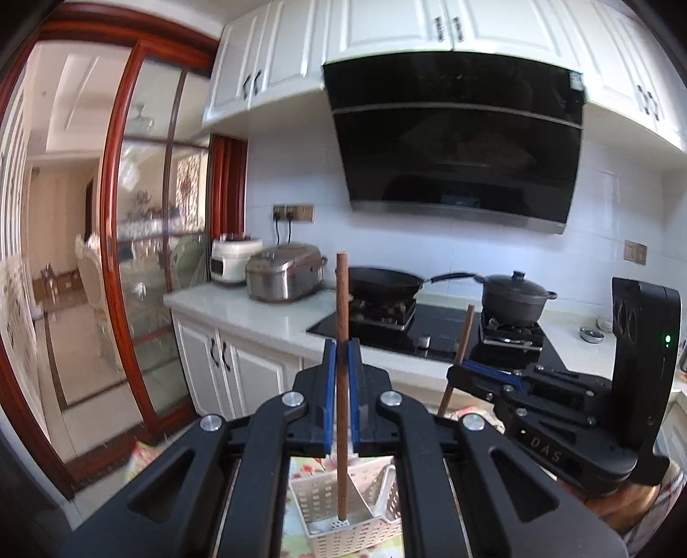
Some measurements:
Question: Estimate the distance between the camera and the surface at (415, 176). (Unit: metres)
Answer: around 0.884 meters

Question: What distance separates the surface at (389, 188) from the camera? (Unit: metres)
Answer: around 0.956 meters

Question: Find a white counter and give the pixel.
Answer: (241, 310)

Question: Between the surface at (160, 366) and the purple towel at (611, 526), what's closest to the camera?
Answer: not in the image

